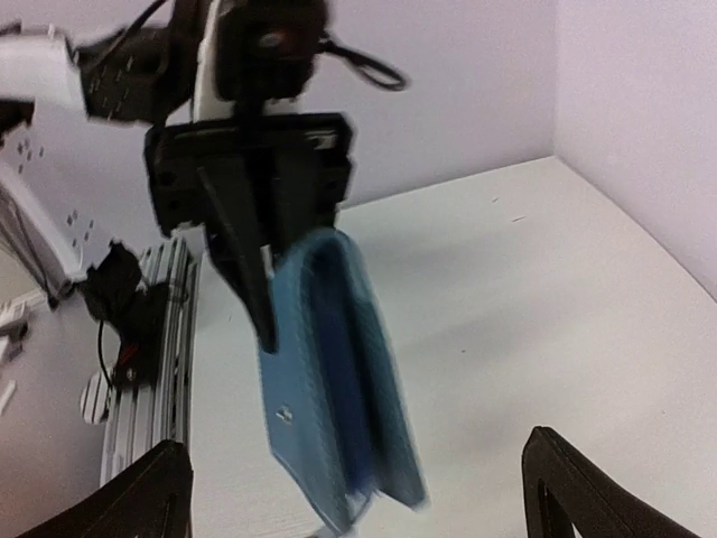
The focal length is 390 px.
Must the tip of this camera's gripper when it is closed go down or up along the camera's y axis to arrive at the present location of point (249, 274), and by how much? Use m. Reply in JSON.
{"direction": "up", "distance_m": 0.050}

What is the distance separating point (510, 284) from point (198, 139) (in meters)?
0.428

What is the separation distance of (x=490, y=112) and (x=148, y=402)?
2.325 feet

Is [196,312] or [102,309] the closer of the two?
[102,309]

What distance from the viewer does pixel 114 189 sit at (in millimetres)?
565

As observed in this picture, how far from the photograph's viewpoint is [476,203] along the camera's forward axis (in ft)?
2.016

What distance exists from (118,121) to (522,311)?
0.457 m

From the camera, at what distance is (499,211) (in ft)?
1.927

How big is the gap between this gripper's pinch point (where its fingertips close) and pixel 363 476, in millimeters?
15

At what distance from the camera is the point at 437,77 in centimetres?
56.6

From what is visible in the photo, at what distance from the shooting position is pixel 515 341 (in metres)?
0.412

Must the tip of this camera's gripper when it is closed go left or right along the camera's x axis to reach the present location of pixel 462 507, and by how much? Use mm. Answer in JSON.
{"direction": "right", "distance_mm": 101}

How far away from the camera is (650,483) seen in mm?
251

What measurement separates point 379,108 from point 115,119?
1.459 feet

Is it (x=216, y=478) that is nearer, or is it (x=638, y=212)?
(x=216, y=478)

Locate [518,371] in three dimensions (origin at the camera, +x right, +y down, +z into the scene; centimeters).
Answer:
(18.2, 11.1, 38.3)

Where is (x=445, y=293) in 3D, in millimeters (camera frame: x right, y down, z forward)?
(122, 30, 487)

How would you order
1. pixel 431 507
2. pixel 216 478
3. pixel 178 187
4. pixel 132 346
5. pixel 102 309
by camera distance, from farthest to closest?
pixel 132 346 → pixel 102 309 → pixel 216 478 → pixel 431 507 → pixel 178 187

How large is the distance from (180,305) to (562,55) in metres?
0.797

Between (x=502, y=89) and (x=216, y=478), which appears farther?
(x=502, y=89)

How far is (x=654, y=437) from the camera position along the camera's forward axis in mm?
281

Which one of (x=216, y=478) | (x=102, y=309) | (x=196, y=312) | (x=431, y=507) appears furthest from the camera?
(x=196, y=312)

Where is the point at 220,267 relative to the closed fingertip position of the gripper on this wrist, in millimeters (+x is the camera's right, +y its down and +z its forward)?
(-62, -53, 85)

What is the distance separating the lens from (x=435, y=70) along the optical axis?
0.556 meters

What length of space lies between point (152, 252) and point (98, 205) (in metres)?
0.139

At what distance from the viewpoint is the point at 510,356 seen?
1.306 ft

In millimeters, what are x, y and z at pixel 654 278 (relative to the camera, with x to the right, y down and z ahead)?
(423, 12, 421)
